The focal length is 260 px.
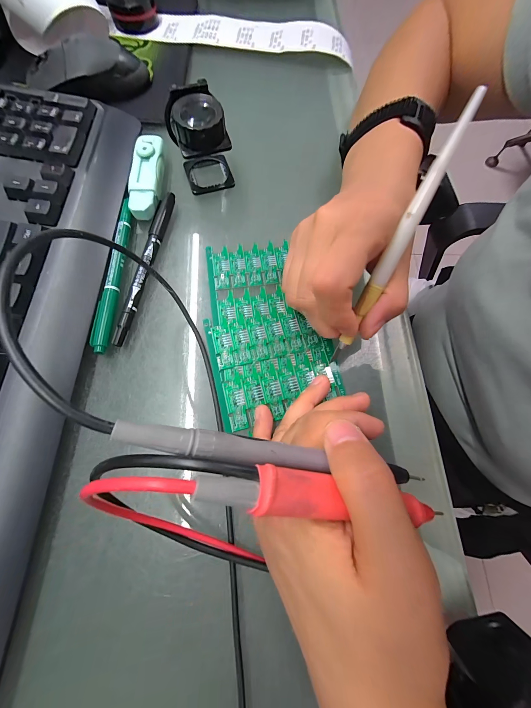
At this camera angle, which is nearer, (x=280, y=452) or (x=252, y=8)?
(x=280, y=452)

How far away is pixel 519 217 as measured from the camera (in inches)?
7.54

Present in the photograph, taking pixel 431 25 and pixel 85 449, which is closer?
pixel 85 449

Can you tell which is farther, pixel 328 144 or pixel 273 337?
pixel 328 144

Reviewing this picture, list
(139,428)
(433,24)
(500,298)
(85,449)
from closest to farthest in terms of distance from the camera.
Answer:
(139,428), (85,449), (500,298), (433,24)

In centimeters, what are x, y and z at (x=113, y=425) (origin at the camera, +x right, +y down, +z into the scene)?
(-4.4, 2.1, 7.5)

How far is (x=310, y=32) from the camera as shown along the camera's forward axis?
30.3 centimetres

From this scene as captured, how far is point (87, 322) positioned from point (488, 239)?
1.043ft

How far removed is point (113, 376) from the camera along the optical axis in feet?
0.61

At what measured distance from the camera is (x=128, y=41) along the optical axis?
0.31 m

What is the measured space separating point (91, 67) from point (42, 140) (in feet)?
0.36

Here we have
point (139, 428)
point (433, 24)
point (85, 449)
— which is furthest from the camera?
point (433, 24)

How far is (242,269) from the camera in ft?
0.70

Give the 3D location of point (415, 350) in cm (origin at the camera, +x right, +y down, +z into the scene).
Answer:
(11.6, -0.3, 20.1)

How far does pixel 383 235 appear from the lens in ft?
0.45

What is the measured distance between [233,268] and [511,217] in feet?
0.71

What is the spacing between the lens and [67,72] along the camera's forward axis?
0.24 metres

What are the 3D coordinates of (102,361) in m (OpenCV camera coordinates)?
(-0.118, 0.005, 0.187)

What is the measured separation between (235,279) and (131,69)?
26.1 centimetres

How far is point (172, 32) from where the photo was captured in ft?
1.02

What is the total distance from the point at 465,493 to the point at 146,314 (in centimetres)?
37.3

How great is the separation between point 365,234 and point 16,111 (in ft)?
0.98

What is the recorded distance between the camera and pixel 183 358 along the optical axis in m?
0.19
